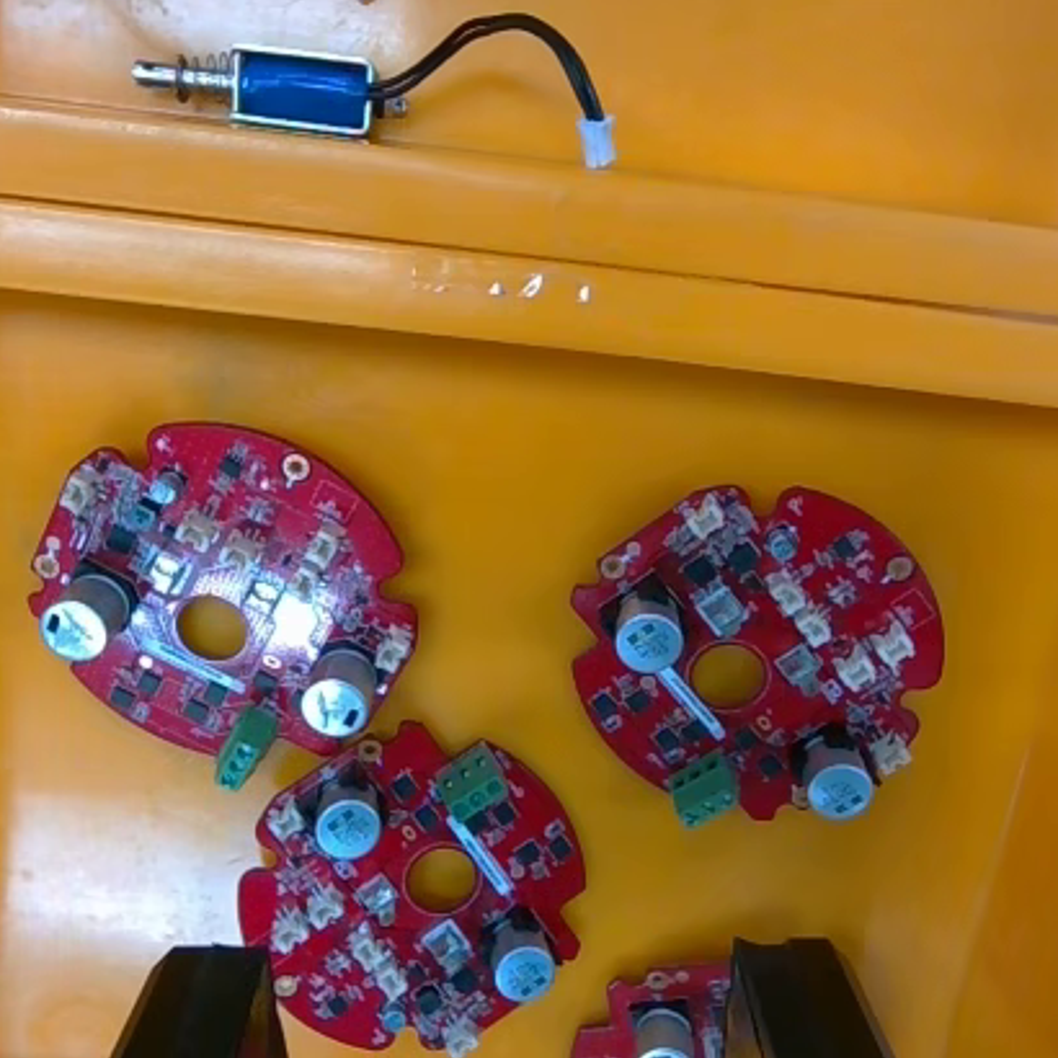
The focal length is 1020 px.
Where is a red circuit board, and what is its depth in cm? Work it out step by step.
Pixel: (845, 581)
Edges: (586, 704), (930, 587)
Span in the image = √((930 − 586)² + (704 − 587)²) = 363 px
True span ≈ 9.0 cm
Distance from the camera = focal length × true span / span in the image = 1020 × 9.0 / 363 = 25.3 cm
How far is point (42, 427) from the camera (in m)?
0.243
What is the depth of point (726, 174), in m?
0.234
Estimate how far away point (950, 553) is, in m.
0.259
